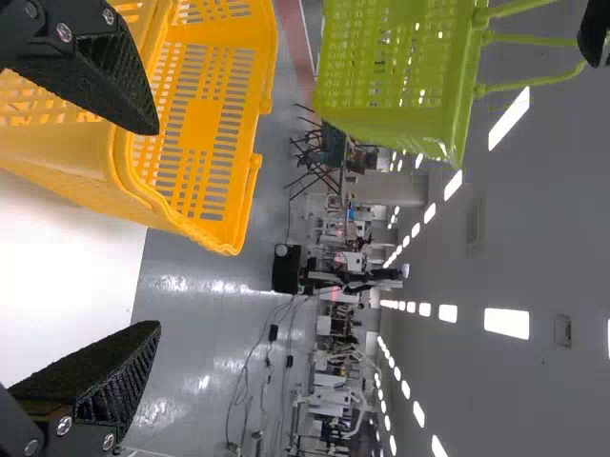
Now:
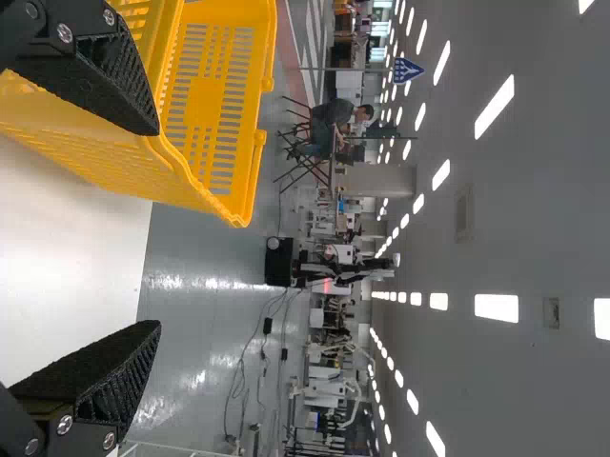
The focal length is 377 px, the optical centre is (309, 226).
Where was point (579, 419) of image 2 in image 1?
[591, 444]
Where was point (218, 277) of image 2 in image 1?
[224, 283]
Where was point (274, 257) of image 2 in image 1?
[282, 264]
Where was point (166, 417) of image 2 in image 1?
[167, 423]
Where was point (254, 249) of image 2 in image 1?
[261, 256]
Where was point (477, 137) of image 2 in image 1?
[490, 148]
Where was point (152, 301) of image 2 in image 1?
[156, 306]
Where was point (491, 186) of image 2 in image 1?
[503, 198]
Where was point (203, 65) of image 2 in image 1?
[201, 86]
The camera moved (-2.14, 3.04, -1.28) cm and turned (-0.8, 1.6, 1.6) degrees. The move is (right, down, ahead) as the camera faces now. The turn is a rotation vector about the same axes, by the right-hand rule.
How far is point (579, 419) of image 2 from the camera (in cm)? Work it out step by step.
Match in image 1: (591, 444)
Lens distortion: small
With the camera's turn undone = (591, 444) rotated by (0.8, -1.6, -1.6) degrees = (579, 425)
Parallax in y = 425 − 419 = 6 px, too small to triangulate
Depth ≈ 268.5 cm
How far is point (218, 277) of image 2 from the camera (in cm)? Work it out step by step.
Match in image 1: (224, 283)
Lens distortion: small
With the camera's turn undone = (224, 283) rotated by (0.8, -1.6, -1.6) degrees = (215, 280)
Parallax in x = 215 − 218 = -3 px, too small to triangulate
Depth ≈ 297.8 cm
